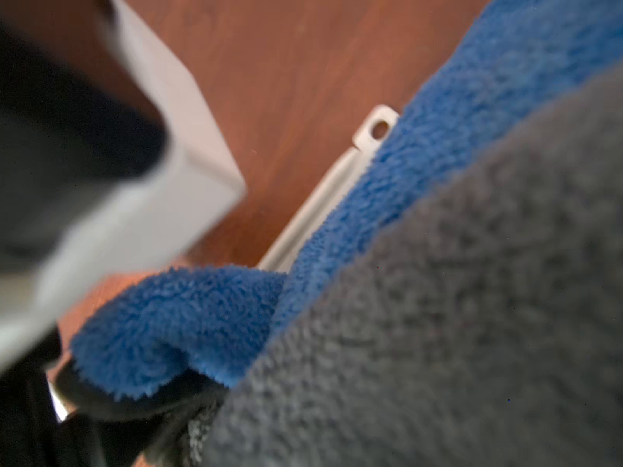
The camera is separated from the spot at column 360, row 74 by 12.2 centimetres.
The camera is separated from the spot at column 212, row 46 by 14.0 centimetres.
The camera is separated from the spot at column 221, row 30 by 13.9 centimetres.
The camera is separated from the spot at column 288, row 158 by 13.3 centimetres.
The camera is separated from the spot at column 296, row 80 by 13.0 centimetres.
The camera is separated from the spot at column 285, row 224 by 13.5 centimetres.
